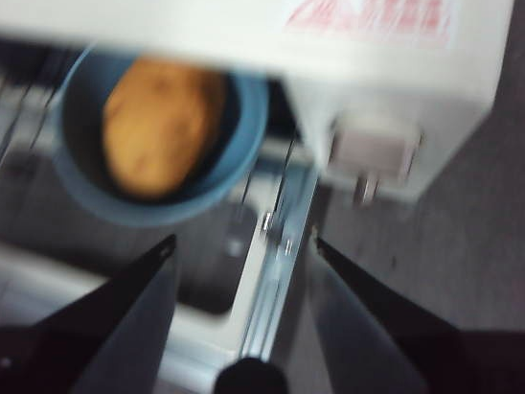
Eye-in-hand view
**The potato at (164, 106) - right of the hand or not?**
no

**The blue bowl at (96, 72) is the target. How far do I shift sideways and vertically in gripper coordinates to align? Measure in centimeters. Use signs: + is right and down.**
(-8.7, -2.9)

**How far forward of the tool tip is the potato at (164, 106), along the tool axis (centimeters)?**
10.2

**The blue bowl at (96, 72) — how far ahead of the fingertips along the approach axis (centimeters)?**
14.4

